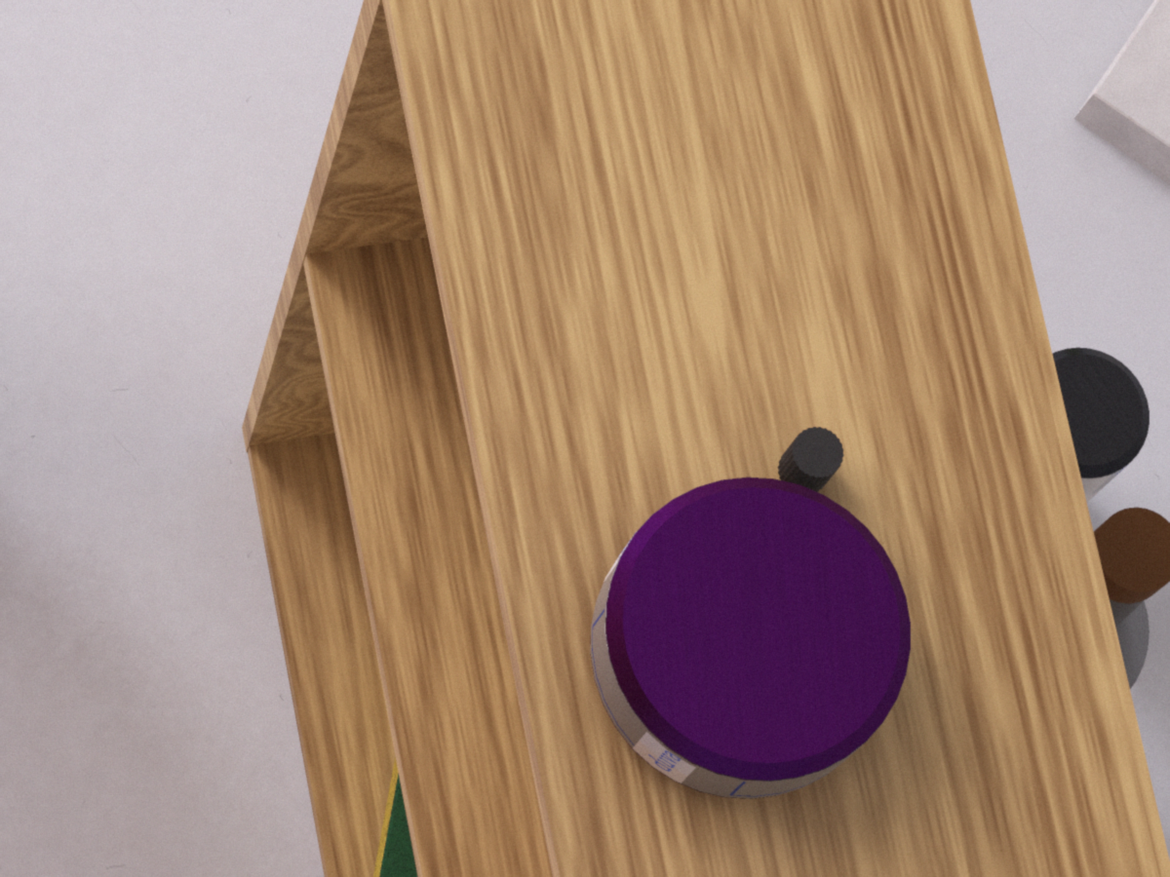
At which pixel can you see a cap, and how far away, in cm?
(811, 458), 113.6 cm

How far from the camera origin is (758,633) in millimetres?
1104

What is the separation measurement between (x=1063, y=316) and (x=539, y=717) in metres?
0.661

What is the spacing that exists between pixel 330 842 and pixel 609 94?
0.519 metres

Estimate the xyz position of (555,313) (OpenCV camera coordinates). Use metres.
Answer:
(-0.008, -0.036, 1.157)

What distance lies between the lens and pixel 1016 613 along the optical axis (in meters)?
1.155

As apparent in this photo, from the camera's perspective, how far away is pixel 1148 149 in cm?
174.4

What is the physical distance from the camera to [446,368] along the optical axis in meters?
1.411

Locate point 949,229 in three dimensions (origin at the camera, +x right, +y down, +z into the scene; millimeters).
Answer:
(106, -61, 1183)

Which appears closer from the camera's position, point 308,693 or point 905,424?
point 905,424

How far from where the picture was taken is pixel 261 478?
5.412 feet

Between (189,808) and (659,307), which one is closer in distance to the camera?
(659,307)

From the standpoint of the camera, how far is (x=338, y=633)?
163.7 centimetres

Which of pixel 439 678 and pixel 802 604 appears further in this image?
pixel 439 678

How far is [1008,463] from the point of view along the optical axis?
116.6cm

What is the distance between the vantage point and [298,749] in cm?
163.3

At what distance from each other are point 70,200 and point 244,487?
14.1cm
